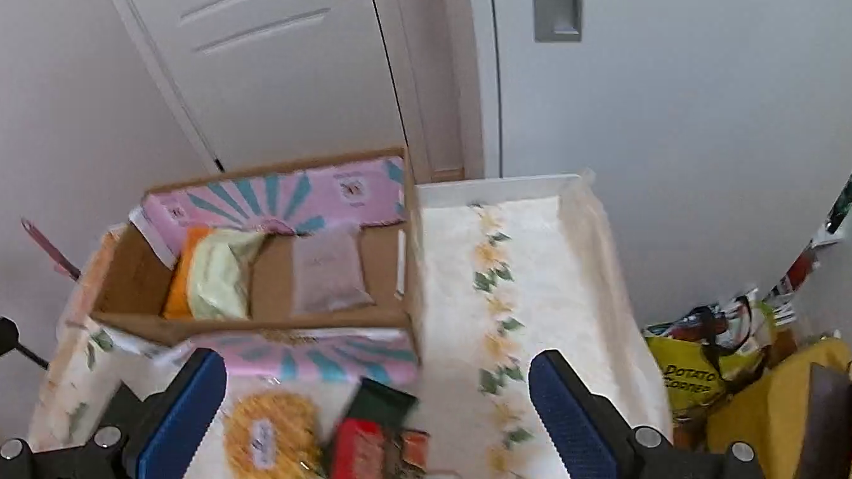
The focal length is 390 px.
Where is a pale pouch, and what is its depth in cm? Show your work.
Position in the image: (327, 275)
Endpoints: (293, 277), (360, 263)
Size in pixels = √((360 - 293)² + (277 - 263)²) = 68 px
Real size ≈ 6.6 cm
Depth = focal length · real size / size in pixels = 390 · 6.6 / 68 = 37.9 cm
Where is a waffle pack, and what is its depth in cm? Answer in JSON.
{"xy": [266, 439], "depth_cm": 27.6}
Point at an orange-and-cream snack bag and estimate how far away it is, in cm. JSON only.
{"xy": [216, 275], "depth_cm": 37.2}
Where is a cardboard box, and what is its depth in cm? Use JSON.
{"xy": [257, 321], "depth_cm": 25.8}
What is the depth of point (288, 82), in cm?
117.7
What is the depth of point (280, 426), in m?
0.28
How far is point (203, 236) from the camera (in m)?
0.41
